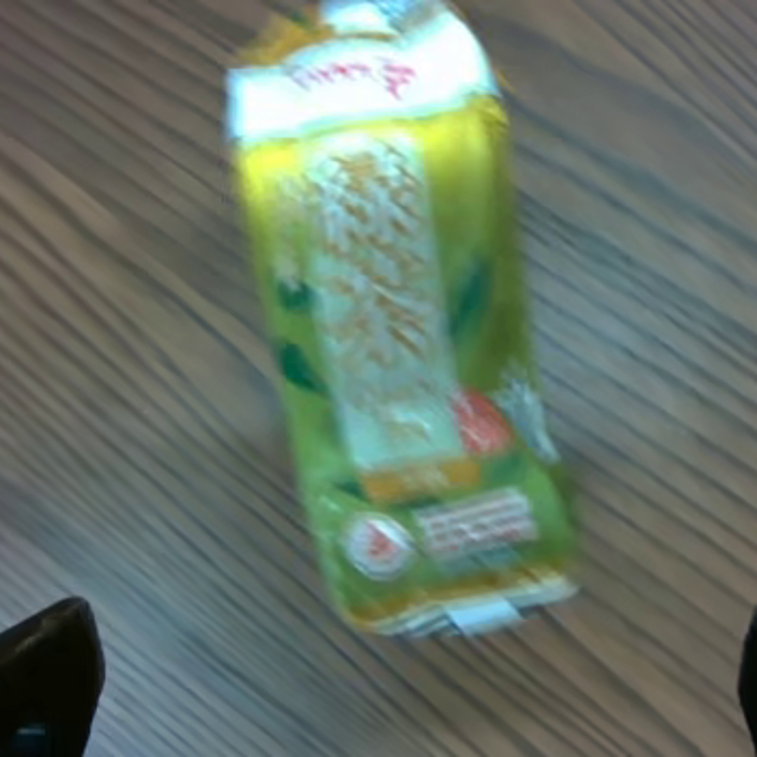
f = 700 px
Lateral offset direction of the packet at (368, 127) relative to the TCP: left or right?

left

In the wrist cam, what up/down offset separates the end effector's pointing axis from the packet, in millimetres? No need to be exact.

up: 59

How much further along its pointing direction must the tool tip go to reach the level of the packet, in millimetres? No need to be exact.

85

